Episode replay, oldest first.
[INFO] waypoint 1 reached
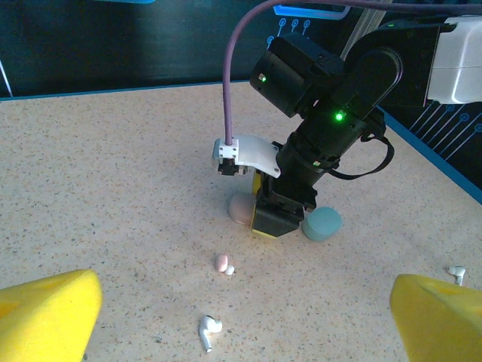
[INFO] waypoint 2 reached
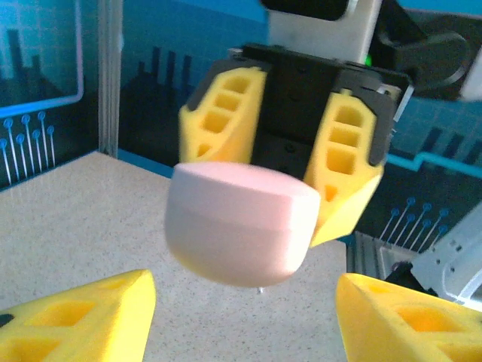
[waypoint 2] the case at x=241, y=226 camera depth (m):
0.062
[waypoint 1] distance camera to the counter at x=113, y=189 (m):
0.390
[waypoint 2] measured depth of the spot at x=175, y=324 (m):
0.423
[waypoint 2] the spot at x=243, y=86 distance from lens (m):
0.130
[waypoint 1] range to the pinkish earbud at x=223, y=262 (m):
0.346
